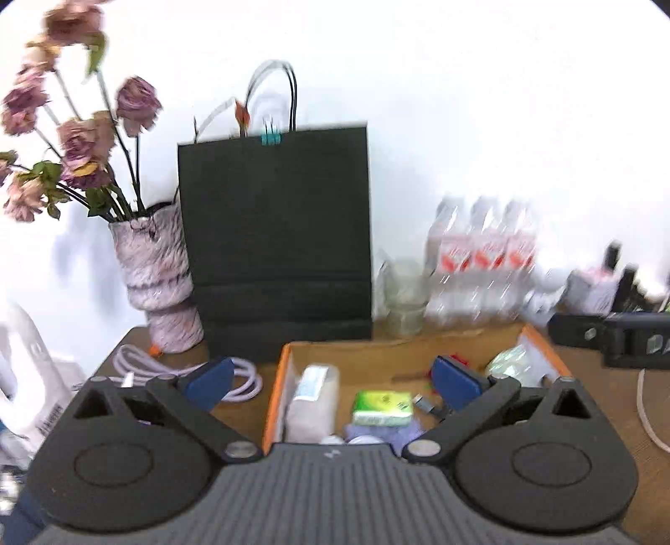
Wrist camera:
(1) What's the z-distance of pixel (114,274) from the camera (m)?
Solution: About 0.546 m from the camera.
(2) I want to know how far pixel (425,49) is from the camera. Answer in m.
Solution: 0.375 m from the camera.
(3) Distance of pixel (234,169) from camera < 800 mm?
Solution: yep
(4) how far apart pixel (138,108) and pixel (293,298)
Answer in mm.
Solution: approx 320 mm
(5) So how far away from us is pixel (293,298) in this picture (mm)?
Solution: Estimated at 425 mm.
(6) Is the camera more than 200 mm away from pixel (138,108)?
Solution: yep
